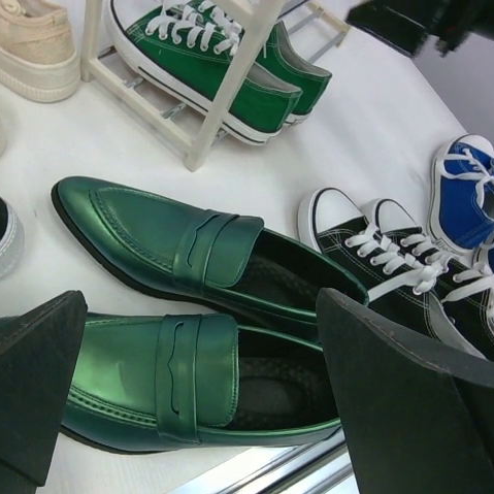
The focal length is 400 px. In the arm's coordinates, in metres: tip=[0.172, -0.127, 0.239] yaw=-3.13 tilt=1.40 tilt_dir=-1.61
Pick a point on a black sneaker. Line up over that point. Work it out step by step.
Black sneaker: at (467, 293)
Spot straight below the gripper: (127, 387)
Error right in the picture ≈ 0.340 m
Error up in the picture ≈ 0.112 m
Picture right, in the arm's axes = (cos(yaw), sin(yaw)) = (cos(-3.13), sin(-3.13)) = (-1.000, -0.012)
Picture up, in the arm's axes = (-sin(yaw), cos(yaw)) = (0.012, -1.000)
Move = error right · picture right + error up · picture up = 0.340 · (-1.000, -0.012) + 0.112 · (0.012, -1.000) = (-0.339, -0.116) m
New position = tip + move = (0.172, -0.127) + (-0.339, -0.116) = (-0.167, -0.243) m
Distance to move = √((-0.339)² + (-0.116)²) = 0.358 m
Lined up before the move (within 0.02 m)? 0.358 ≥ 0.02, so no
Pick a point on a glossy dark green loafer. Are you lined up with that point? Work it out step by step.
Glossy dark green loafer: at (172, 250)
Spot straight below the gripper: (127, 387)
Error right in the picture ≈ 0.026 m
Error up in the picture ≈ 0.114 m
Picture right, in the arm's axes = (cos(yaw), sin(yaw)) = (cos(-3.13), sin(-3.13)) = (-1.000, -0.012)
Picture up, in the arm's axes = (-sin(yaw), cos(yaw)) = (0.012, -1.000)
Move = error right · picture right + error up · picture up = 0.026 · (-1.000, -0.012) + 0.114 · (0.012, -1.000) = (-0.025, -0.114) m
New position = tip + move = (0.172, -0.127) + (-0.025, -0.114) = (0.147, -0.241) m
Distance to move = √((-0.025)² + (-0.114)²) = 0.117 m
Lined up (within 0.02 m)? 0.117 ≥ 0.02, so no
